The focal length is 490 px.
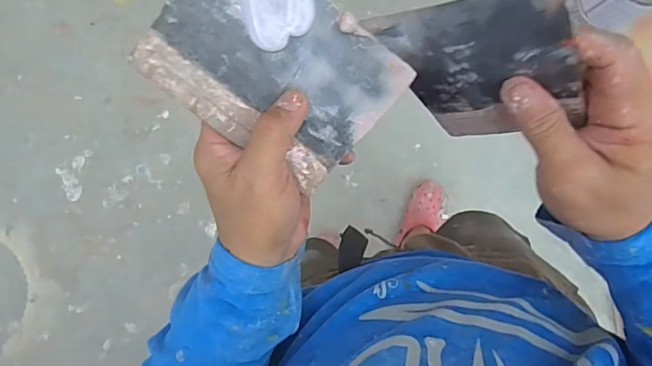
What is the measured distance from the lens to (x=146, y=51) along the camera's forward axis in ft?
0.862

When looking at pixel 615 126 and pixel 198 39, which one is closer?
pixel 615 126

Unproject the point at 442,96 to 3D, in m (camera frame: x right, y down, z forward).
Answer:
(0.069, -0.053, 0.290)

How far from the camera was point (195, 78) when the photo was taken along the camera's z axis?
0.271 metres

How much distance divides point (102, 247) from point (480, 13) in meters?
1.280

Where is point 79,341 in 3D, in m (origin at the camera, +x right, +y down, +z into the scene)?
(-0.637, 0.402, 1.260)

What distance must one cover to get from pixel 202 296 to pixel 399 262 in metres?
0.170

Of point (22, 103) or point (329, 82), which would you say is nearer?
point (329, 82)

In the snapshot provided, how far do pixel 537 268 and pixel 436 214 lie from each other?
731 mm

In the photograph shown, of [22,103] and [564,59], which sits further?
[22,103]

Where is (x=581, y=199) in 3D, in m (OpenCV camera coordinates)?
(0.128, 0.007, 0.252)

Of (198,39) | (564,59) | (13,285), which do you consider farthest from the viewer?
(13,285)

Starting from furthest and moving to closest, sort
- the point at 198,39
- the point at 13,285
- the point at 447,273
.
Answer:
1. the point at 13,285
2. the point at 447,273
3. the point at 198,39

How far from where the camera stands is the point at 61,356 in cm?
125.5

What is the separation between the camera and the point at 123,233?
1299 mm

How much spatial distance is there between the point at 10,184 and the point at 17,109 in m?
0.205

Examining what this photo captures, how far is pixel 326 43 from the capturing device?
0.911 feet

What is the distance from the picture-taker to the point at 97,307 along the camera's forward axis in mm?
1266

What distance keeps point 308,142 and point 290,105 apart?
0.086 feet

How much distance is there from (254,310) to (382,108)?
0.145 metres

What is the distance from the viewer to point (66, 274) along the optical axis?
127.1 cm

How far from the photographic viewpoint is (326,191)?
1.351 metres

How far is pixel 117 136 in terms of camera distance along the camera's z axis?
1.312m
